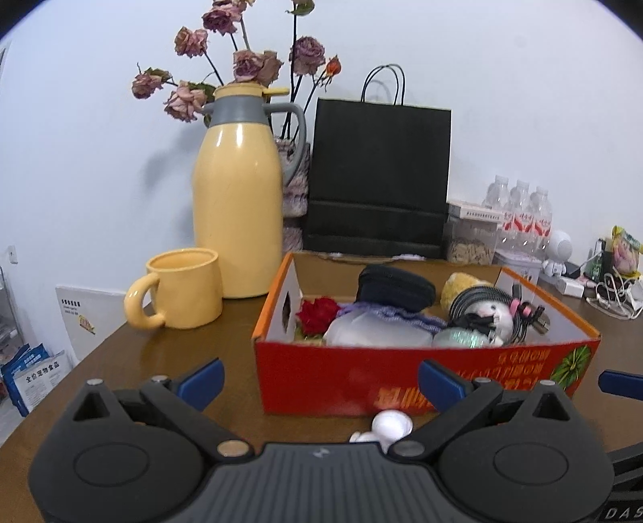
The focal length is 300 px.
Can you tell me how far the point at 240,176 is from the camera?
36.2cm

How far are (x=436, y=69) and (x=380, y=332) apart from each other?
602 mm

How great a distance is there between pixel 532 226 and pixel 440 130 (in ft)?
1.052

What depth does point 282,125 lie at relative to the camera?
0.530m

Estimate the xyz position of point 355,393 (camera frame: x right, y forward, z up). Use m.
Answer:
(0.024, 0.205, -0.074)

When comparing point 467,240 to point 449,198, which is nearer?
point 467,240

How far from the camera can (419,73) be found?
19.56 inches

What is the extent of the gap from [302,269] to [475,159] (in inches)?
18.96

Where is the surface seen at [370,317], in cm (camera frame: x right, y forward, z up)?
(4.5, 27.6, -2.5)

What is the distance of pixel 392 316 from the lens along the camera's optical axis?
0.270 m

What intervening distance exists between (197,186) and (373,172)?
301mm

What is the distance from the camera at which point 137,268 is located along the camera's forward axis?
0.728m

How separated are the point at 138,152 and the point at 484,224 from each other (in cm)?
82.2

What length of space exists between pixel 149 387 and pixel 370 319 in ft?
0.712

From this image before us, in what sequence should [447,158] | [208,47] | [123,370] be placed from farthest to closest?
1. [208,47]
2. [447,158]
3. [123,370]

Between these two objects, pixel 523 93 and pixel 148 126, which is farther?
pixel 148 126

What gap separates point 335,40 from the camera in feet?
1.579

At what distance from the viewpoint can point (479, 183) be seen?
1.896ft

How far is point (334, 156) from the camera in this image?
49.6cm

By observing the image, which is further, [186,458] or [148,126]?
[148,126]

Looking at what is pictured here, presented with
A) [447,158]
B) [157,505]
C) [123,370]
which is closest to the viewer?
[157,505]

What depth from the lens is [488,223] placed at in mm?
477

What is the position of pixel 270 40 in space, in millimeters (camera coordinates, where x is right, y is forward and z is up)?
(-115, 486, 560)
